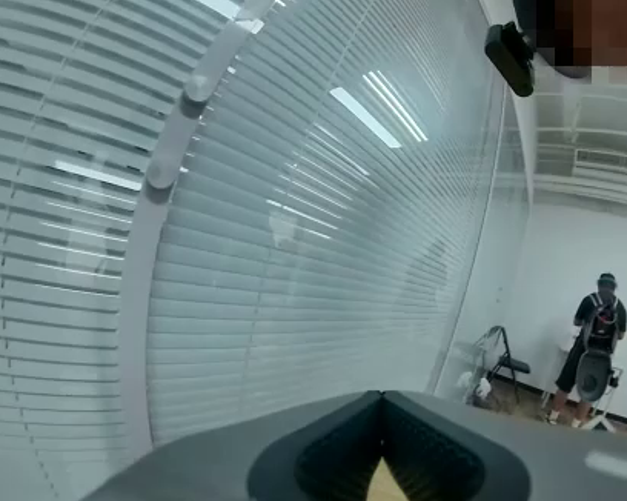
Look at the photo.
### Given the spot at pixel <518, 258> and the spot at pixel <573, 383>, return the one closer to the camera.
The spot at pixel <573, 383>.

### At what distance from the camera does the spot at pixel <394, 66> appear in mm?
438 mm.

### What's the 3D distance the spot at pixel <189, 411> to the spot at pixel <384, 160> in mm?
578 mm.

